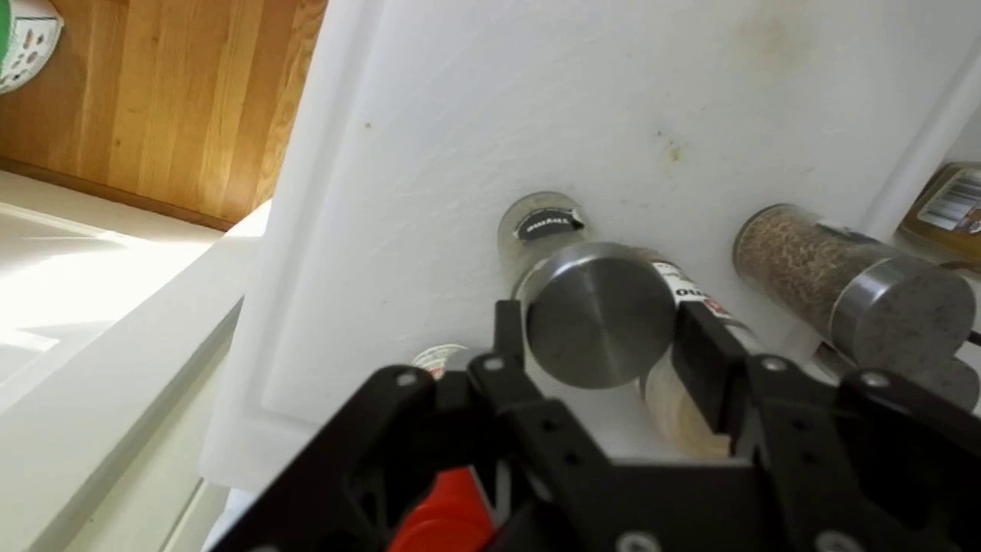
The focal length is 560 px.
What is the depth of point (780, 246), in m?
0.241
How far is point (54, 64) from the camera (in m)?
1.078
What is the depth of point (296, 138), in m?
0.239
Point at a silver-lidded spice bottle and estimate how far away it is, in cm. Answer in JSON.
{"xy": [887, 303], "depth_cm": 19.0}
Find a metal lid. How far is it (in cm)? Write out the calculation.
Location: (594, 294)
Edge pixels: (581, 243), (617, 385)
Size in the image = √((617 − 581)² + (385 − 243)²) = 146 px
Real size ≈ 4.5 cm
Depth = focal length × real size ÷ size in the image = 560 × 4.5 ÷ 146 = 17.3 cm
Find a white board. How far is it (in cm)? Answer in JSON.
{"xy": [690, 112], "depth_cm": 24.7}
